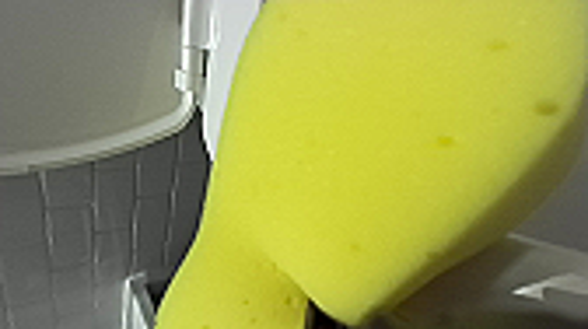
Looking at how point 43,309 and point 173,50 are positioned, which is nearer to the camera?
point 173,50

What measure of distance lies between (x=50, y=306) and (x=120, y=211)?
0.28 meters

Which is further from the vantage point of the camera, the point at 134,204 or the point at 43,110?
the point at 134,204

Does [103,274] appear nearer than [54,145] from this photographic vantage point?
No

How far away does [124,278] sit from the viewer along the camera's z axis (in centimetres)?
76.4

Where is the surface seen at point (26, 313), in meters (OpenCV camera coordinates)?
(-0.564, 0.318, 0.658)

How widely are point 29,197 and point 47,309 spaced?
1.030 feet

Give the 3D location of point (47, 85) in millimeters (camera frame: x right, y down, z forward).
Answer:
(-200, -69, 255)

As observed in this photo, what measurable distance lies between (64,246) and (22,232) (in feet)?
0.27

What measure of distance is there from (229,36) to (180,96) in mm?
84

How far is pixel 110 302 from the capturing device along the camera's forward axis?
0.78 metres

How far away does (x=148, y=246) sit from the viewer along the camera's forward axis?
29.88 inches

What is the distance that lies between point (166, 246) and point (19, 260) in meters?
0.29

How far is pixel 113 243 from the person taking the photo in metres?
0.69

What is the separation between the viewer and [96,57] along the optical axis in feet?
0.86

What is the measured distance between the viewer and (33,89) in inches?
9.91

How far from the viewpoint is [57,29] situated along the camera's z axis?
0.809ft

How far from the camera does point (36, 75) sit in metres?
0.25

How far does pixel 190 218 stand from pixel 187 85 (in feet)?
1.87

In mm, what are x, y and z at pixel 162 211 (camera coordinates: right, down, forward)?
(-294, 107, 730)

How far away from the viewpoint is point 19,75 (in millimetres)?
245
